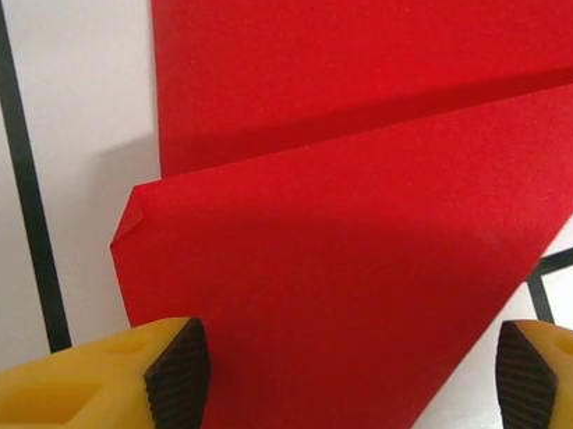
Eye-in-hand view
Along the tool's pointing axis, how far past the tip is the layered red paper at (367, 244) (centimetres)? 1.5
